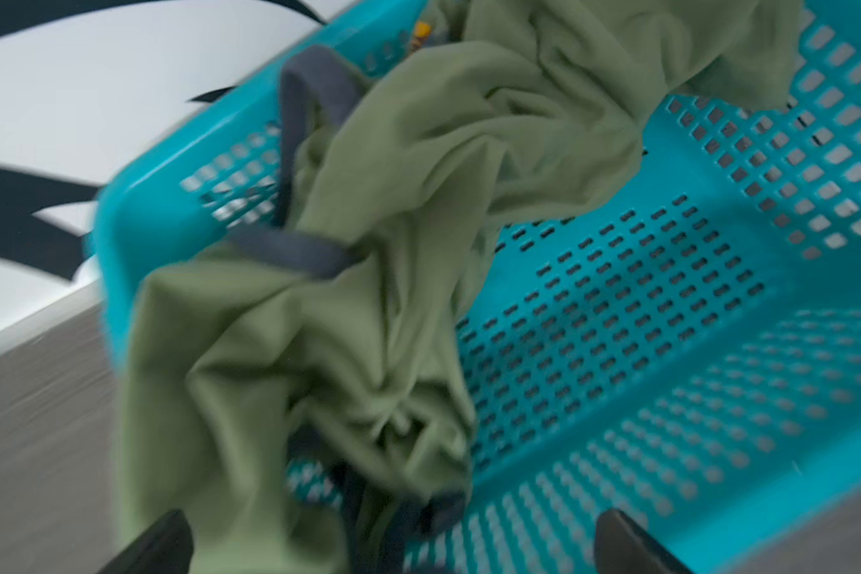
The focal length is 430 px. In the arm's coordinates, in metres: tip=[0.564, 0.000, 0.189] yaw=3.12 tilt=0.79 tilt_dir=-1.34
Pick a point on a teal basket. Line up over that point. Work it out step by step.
Teal basket: pixel (721, 341)
Where the gripper would land: (459, 466)
Gap right in the image ~ 0.139 m
Gap up in the image ~ 0.057 m
Image right, in the arm's axes = (cos(yaw), sin(yaw)) = (cos(3.12), sin(3.12)) = (-1.000, 0.022)
Image up, in the arm's axes = (-sin(yaw), cos(yaw)) = (-0.022, -1.000)
Move = gap right * image right + gap up * image up = 0.139 * (-1.000, 0.022) + 0.057 * (-0.022, -1.000) = (-0.140, -0.054) m
New position = tip + move = (0.564, 0.000) + (-0.140, -0.054) = (0.424, -0.054) m
Distance to move = sqrt((-0.140)**2 + (-0.054)**2) = 0.150 m
Lined up before the move (within 0.02 m)? 0.150 >= 0.02, so no
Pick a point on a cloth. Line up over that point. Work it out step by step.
Cloth: pixel (628, 2)
Where the gripper would land: (459, 466)
Gap right in the image ~ 0.094 m
Gap up in the image ~ 0.196 m
Image right, in the arm's axes = (cos(yaw), sin(yaw)) = (cos(3.12), sin(3.12)) = (-1.000, 0.022)
Image up, in the arm's axes = (-sin(yaw), cos(yaw)) = (-0.022, -1.000)
Move = gap right * image right + gap up * image up = 0.094 * (-1.000, 0.022) + 0.196 * (-0.022, -1.000) = (-0.098, -0.194) m
New position = tip + move = (0.564, 0.000) + (-0.098, -0.194) = (0.466, -0.194) m
Distance to move = sqrt((-0.098)**2 + (-0.194)**2) = 0.217 m
Lined up before the move (within 0.02 m)? 0.217 >= 0.02, so no
